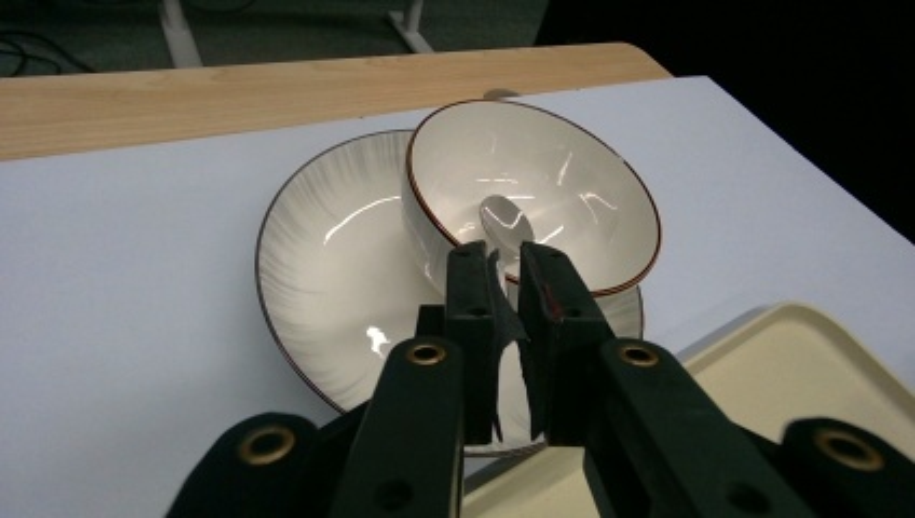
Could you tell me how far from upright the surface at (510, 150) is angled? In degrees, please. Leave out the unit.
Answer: 35
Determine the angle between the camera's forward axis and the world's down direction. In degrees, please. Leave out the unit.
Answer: 40
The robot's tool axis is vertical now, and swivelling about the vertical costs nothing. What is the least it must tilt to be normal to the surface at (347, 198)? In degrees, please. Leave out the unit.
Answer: 32
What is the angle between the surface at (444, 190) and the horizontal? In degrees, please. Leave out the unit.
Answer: 54
